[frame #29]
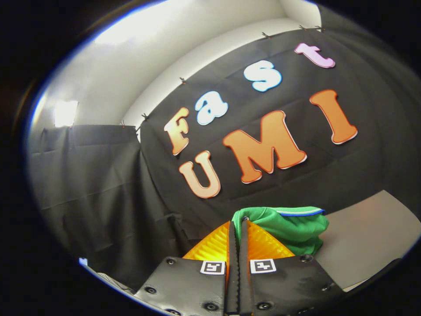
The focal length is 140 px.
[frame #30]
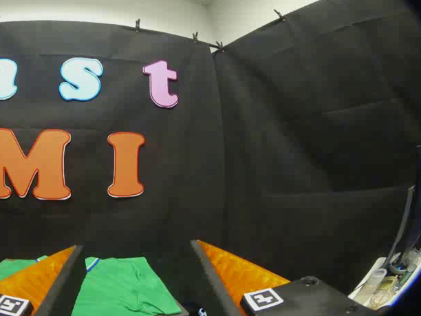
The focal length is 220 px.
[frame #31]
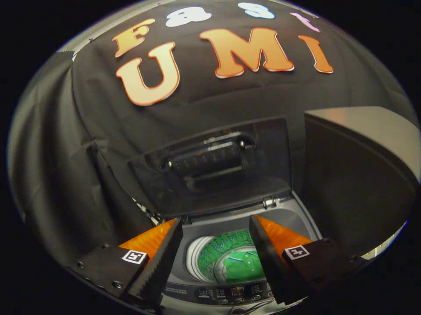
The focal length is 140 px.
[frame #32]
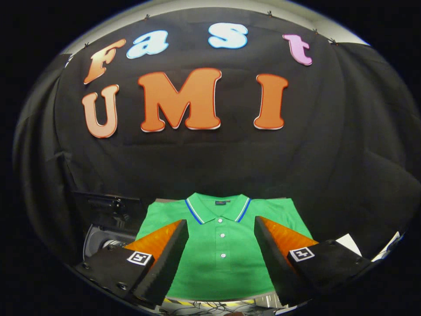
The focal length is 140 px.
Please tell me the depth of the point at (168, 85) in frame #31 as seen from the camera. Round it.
Roughly 0.50 m.
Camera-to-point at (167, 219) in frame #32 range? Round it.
Estimated at 0.31 m.
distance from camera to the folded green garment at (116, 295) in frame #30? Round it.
I'd estimate 0.40 m.
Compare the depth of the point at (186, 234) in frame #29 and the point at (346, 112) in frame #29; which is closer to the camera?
The point at (346, 112) in frame #29 sits closer.
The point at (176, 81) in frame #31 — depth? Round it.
About 0.49 m from the camera.
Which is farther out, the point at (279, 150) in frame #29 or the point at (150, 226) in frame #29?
That's the point at (150, 226) in frame #29.
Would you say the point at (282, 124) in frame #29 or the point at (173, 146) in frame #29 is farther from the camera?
It would be the point at (173, 146) in frame #29.
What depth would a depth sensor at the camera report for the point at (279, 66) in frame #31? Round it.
Its depth is about 0.43 m.
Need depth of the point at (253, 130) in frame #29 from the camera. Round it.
Its depth is about 0.53 m.
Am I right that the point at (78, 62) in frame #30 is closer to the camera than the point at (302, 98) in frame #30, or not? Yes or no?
yes
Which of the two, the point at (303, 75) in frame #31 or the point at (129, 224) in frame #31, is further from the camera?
The point at (129, 224) in frame #31 sits farther back.
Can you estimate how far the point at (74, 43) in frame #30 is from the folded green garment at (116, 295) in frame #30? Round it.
That's roughly 1.20 m.
